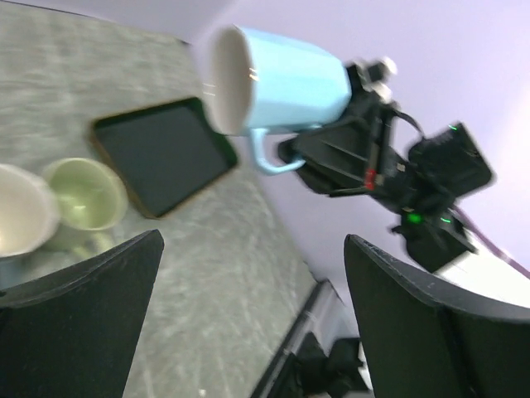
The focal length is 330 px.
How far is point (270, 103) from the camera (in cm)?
24.4
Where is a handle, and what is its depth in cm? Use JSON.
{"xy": [258, 134], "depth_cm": 25.6}
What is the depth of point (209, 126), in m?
0.729
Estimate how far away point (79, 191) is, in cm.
40.8
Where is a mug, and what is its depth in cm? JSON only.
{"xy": [271, 82], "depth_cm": 23.8}
